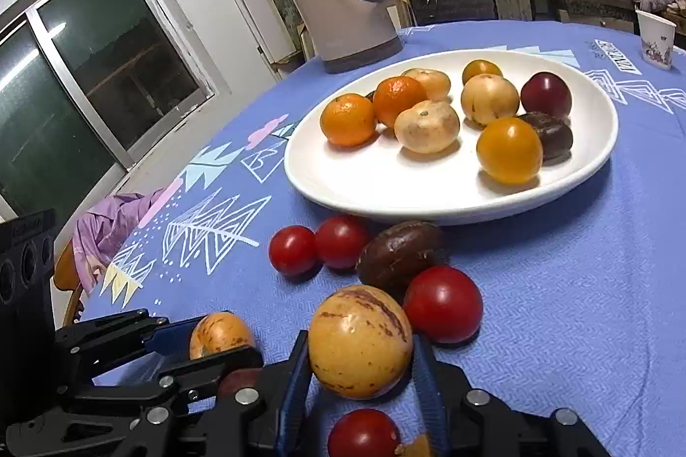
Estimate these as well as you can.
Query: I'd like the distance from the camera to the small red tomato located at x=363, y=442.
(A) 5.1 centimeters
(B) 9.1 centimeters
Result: B
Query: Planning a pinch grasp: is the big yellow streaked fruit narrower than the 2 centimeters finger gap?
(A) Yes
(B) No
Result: B
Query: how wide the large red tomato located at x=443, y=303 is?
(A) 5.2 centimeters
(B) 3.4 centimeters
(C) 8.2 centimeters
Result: B
